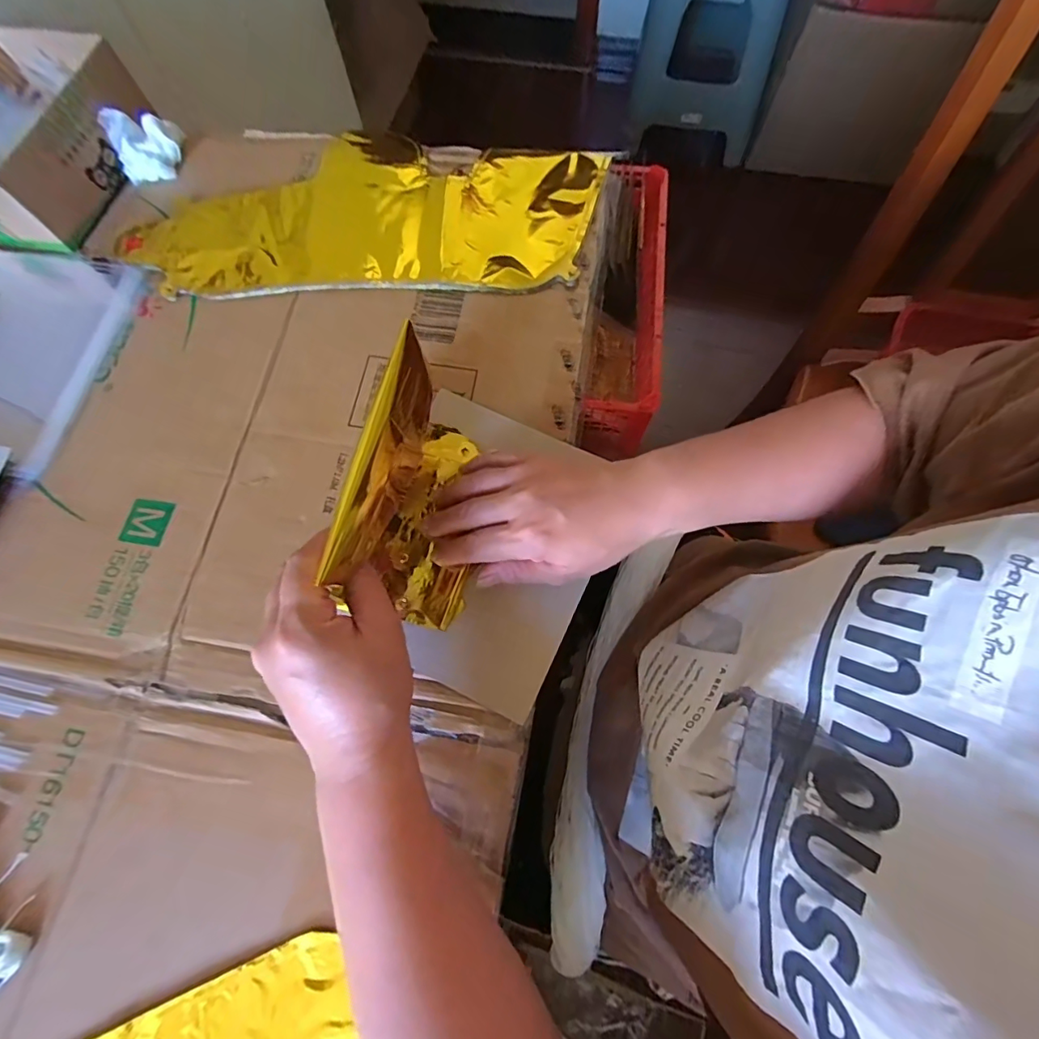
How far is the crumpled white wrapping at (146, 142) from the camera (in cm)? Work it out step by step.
Endpoints: (105, 135), (184, 135)
Real size ~ 7.4 cm
Apparent size = 184 - 105 = 79 px
Focal length ~ 500 px
Depth = focal length * real size / apparent size = 500 * 7.4 / 79 = 46.8 cm
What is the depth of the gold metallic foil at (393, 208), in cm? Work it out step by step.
Endpoints: (121, 235), (589, 226)
Real size ~ 41.6 cm
Apparent size = sqrt((589 - 121)**2 + (235 - 226)**2) = 468 px
Depth = focal length * real size / apparent size = 500 * 41.6 / 468 = 44.4 cm
